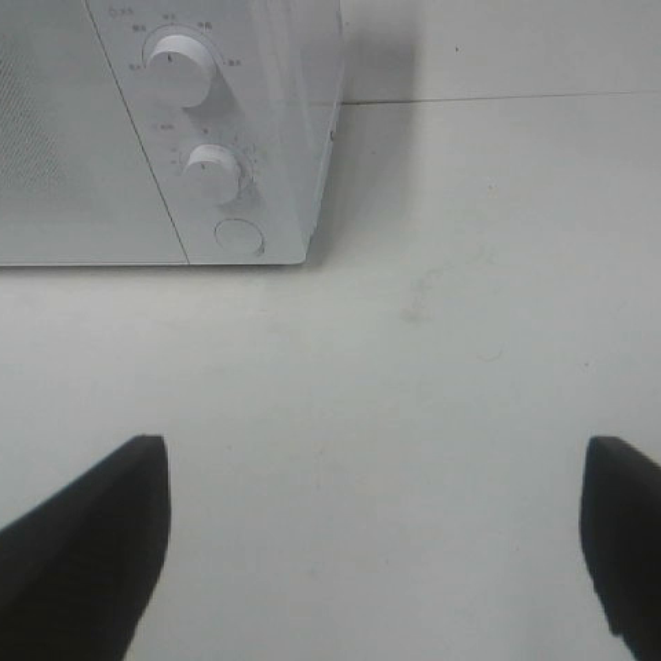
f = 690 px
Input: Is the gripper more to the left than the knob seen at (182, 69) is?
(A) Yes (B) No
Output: (B)
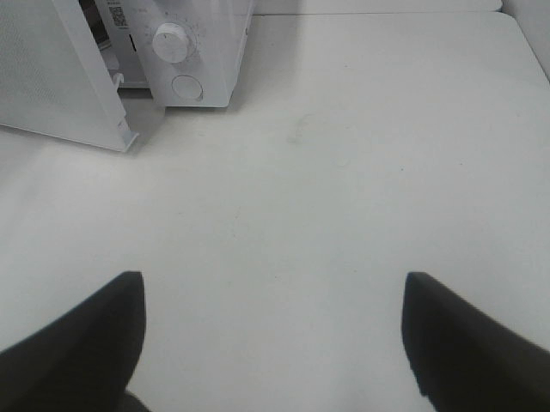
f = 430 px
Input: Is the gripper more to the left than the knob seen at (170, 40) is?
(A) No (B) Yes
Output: (A)
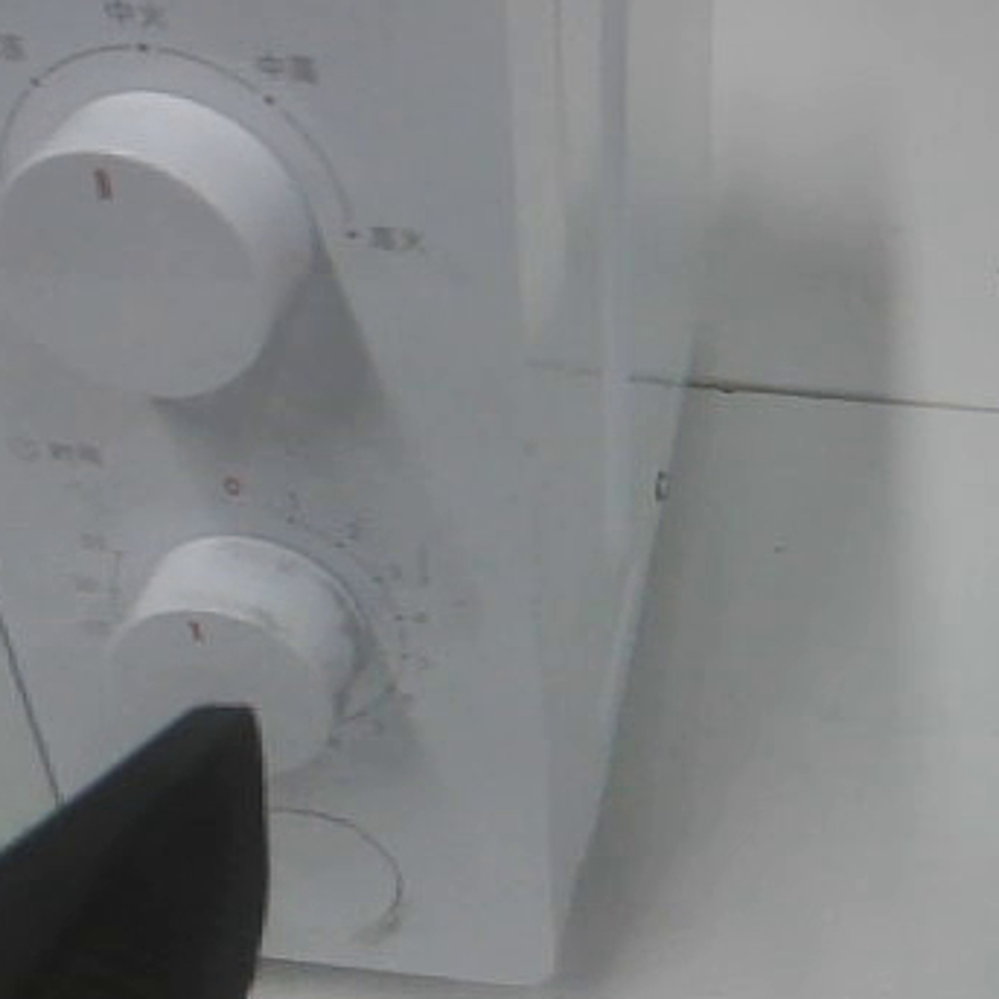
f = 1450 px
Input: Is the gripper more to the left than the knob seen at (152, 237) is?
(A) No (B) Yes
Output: (A)
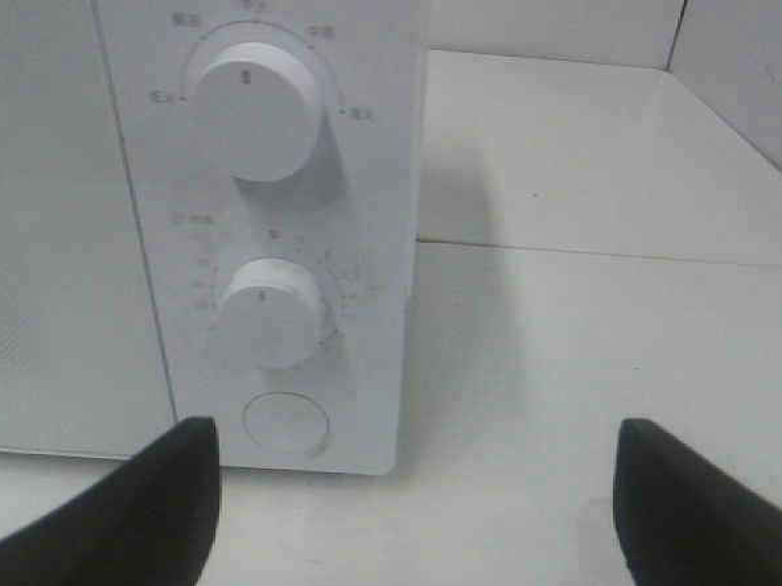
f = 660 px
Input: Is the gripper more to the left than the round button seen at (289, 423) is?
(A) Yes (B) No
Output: (B)
